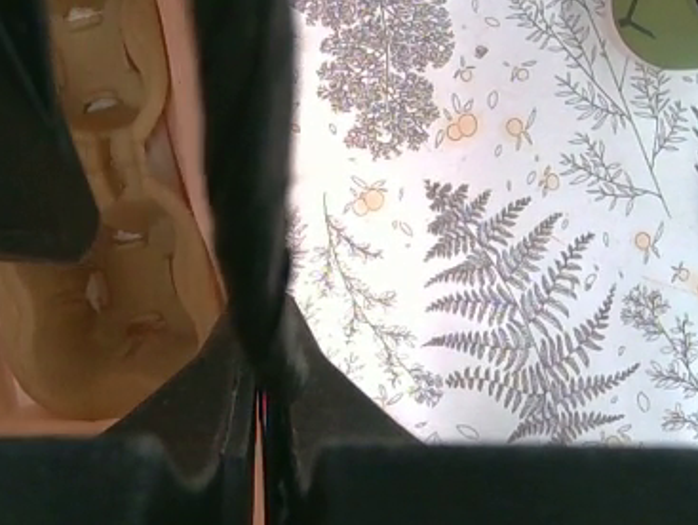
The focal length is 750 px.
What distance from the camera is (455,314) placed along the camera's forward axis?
1.280ft

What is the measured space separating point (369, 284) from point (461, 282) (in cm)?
4.6

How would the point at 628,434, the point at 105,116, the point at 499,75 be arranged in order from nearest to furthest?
the point at 105,116, the point at 499,75, the point at 628,434

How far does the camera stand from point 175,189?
0.32 metres

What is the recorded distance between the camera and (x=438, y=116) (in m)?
0.38

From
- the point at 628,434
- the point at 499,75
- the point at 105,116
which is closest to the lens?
the point at 105,116

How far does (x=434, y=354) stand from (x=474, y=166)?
0.320ft

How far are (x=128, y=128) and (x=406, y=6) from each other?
0.15 meters

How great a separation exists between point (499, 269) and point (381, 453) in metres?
0.36

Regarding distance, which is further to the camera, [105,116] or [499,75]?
[499,75]

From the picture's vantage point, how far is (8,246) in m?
0.11

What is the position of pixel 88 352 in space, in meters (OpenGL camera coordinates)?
(-0.124, -0.043, -0.348)

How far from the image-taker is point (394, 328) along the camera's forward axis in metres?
0.39

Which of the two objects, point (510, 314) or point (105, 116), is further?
point (510, 314)

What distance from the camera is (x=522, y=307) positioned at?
0.39 m

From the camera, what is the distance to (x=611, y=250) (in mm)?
396

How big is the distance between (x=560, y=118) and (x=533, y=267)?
0.250ft

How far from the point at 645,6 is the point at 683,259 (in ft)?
0.45

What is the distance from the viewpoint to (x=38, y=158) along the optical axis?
0.12 meters

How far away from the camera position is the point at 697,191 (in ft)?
1.30

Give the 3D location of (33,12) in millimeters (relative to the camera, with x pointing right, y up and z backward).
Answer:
(-49, 38, -108)

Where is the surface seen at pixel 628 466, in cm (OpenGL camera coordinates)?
(1.3, -0.9, -3.6)
